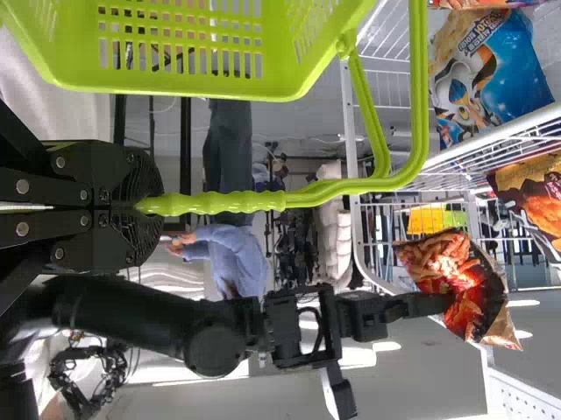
So how far away from us is the spot at x=442, y=261 in this picture?
0.487 meters
Of the two, the spot at x=105, y=302 and the spot at x=257, y=87, which one is farther back?
The spot at x=105, y=302
Which is farther out, the spot at x=117, y=306 or the spot at x=408, y=257?
The spot at x=408, y=257
